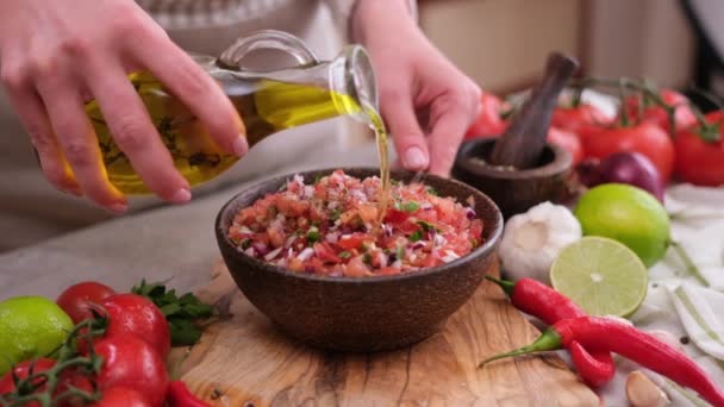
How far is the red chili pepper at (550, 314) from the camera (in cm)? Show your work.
Edge pixels: (493, 277), (598, 387)
Real size: about 8.5 cm
Size in pixels = sqrt((598 - 493)^2 + (387 - 277)^2) = 152 px
Focal length: about 1150 px
Distance from the camera = focal length * real size / size in pixels = 1150 * 8.5 / 152 = 64.3 cm
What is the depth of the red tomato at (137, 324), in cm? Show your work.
Edge pixels: (100, 305), (170, 333)
Real size: about 3.9 cm
Size in pixels = sqrt((170 - 100)^2 + (333 - 305)^2) = 75 px
Distance from the camera = focal length * real size / size in pixels = 1150 * 3.9 / 75 = 59.8 cm
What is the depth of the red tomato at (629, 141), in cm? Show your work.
Edge pixels: (586, 134), (674, 160)
Real size: about 6.9 cm
Size in pixels = sqrt((674 - 586)^2 + (160 - 134)^2) = 92 px
Distance from the camera = focal length * real size / size in pixels = 1150 * 6.9 / 92 = 86.2 cm
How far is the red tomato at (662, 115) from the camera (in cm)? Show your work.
Edge pixels: (628, 110), (692, 111)
Real size: about 5.1 cm
Size in pixels = sqrt((692 - 628)^2 + (111 - 110)^2) = 64 px
Distance from the camera = focal length * real size / size in pixels = 1150 * 5.1 / 64 = 91.6 cm
